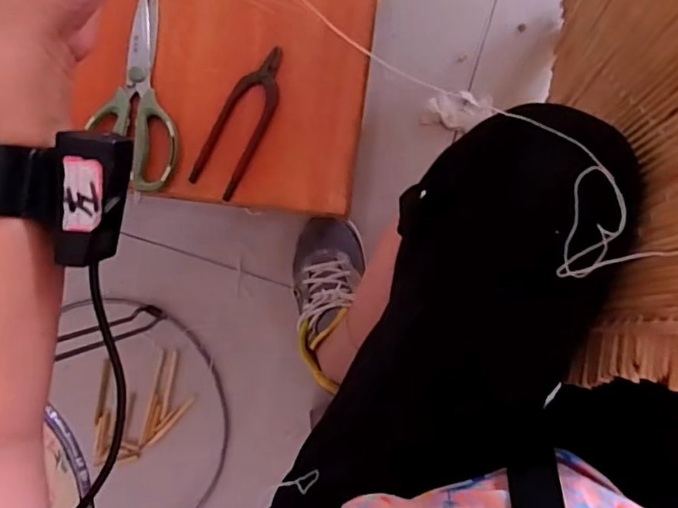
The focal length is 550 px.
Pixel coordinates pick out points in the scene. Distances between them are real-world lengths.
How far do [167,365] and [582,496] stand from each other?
582mm

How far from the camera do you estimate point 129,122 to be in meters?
0.536

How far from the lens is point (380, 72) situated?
91.9 centimetres

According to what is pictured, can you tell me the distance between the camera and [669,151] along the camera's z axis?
0.340 metres

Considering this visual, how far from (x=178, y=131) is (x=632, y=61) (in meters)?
0.398

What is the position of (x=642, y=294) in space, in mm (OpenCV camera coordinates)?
(183, 23, 352)

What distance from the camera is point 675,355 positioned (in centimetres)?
32.3

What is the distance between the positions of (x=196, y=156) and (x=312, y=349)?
0.913 feet

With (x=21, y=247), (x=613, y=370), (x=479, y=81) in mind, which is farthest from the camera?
(x=479, y=81)

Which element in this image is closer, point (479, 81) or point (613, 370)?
point (613, 370)

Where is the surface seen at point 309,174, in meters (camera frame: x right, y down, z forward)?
(-0.030, -0.078, 0.531)

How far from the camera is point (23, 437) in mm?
284

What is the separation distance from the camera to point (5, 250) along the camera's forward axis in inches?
10.56

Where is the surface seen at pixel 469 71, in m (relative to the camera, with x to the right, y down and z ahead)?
(0.175, -0.251, 0.751)

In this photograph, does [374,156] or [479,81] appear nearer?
[479,81]

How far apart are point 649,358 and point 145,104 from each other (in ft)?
1.545

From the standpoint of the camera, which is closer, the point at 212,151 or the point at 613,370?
the point at 613,370

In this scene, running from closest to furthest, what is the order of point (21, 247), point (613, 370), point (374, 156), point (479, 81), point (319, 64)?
1. point (21, 247)
2. point (613, 370)
3. point (319, 64)
4. point (479, 81)
5. point (374, 156)

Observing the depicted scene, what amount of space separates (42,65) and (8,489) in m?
0.210

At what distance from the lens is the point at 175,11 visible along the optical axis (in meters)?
0.543

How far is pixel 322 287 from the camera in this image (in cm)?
68.4

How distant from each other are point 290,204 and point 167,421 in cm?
43.1

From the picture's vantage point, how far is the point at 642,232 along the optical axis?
36.4cm
